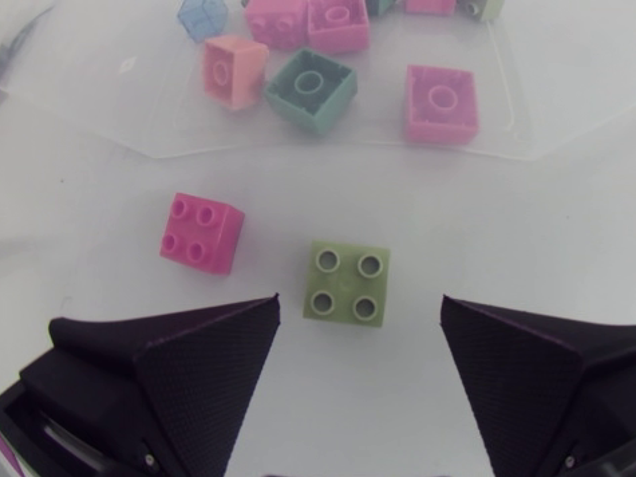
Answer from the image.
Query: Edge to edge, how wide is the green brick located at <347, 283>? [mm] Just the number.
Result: 30
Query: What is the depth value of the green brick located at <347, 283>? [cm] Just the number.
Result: 11.4
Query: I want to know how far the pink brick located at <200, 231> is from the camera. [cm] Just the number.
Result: 11.9
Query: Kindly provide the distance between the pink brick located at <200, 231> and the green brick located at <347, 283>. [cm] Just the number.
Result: 6.8
